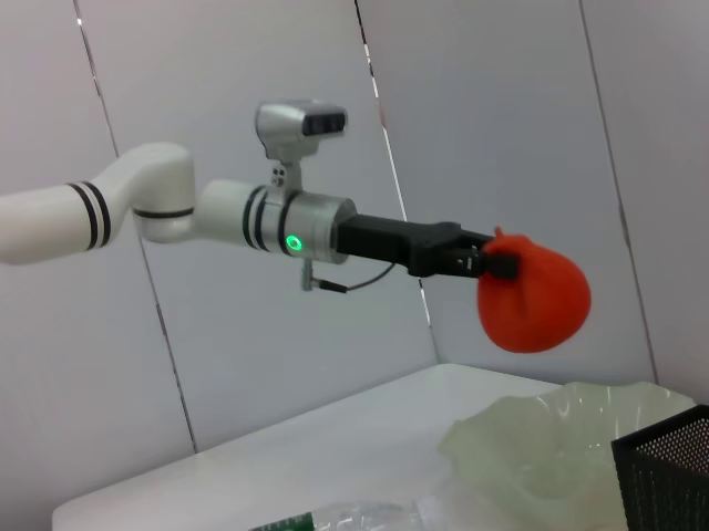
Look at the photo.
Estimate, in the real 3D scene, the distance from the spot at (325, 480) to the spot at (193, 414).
That's roughly 28.3 cm.
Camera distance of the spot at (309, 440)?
Its depth is about 85.5 cm.
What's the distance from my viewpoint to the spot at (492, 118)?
Estimated at 82.4 cm.
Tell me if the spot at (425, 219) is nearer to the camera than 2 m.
yes
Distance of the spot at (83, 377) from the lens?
It's 86.3 cm away.
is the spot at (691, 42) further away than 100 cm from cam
no
